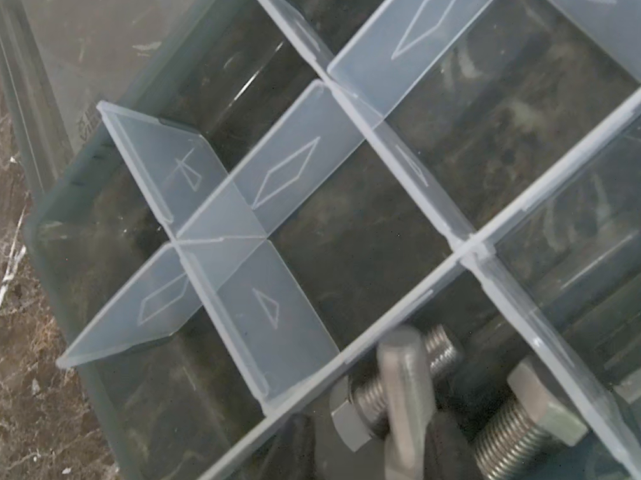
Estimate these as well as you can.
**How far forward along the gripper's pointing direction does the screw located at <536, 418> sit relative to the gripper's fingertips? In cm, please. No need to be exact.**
2 centimeters.

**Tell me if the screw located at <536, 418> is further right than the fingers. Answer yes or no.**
Yes.

